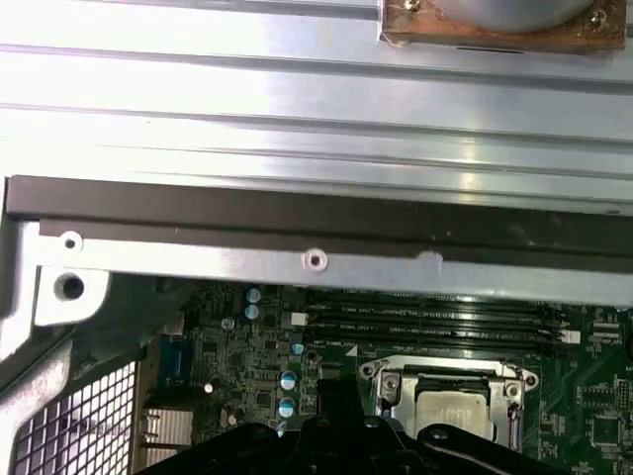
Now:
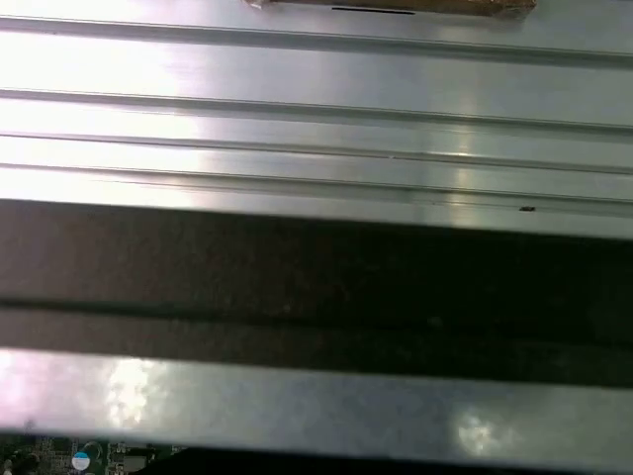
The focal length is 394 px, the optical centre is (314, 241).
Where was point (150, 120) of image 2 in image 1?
[296, 140]
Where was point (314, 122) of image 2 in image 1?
[436, 143]
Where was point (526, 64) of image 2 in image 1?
[614, 96]
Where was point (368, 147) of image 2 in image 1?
[481, 165]
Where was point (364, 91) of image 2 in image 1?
[478, 118]
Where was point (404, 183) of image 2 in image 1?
[510, 195]
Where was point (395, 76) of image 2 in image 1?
[504, 105]
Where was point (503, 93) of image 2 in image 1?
[594, 120]
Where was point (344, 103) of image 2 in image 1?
[462, 128]
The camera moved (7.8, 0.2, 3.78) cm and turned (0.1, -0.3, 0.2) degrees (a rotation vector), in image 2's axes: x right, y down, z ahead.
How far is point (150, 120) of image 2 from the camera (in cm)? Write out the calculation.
Same point in image 1: (296, 140)
Lens distortion: small
Corrected for the turn = (296, 140) rotated by (-0.1, 0.3, -0.2) degrees = (298, 141)
Parallax in x = 298 - 150 = 148 px
Pixels from centre = 298 - 314 = -16 px
Depth = (focal length * move right - pixels from centre * move ahead) / parallax = (394 * 7.8 - (-16) * 3.78) / 148 = (3073.2 - (-60.48)) / 148 = 3133.68 / 148 = 21.2 cm
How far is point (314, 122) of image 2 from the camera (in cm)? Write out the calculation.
Same point in image 1: (436, 143)
Lens distortion: small
Corrected for the turn = (436, 143) rotated by (-0.1, 0.3, -0.2) degrees = (438, 143)
Parallax in x = 438 - 314 = 124 px
Pixels from centre = 438 - 314 = 124 px
Depth = (focal length * move right - pixels from centre * move ahead) / parallax = (394 * 7.8 - 124 * 3.78) / 124 = (3073.2 - 468.72) / 124 = 2604.48 / 124 = 21.0 cm
